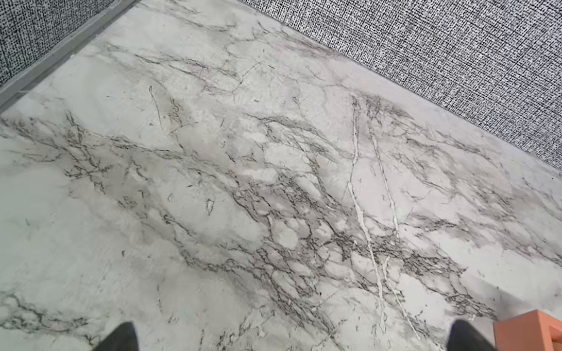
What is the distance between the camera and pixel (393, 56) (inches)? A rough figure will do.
Around 22 inches
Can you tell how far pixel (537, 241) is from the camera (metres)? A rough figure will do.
Around 0.47 metres
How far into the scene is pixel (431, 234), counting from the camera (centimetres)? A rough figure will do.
Around 41 centimetres
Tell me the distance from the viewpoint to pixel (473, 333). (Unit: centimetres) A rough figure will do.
Around 9 centimetres
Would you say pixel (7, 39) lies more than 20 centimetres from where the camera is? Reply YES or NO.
YES
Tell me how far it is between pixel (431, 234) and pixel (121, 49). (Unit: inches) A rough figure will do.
Around 16 inches
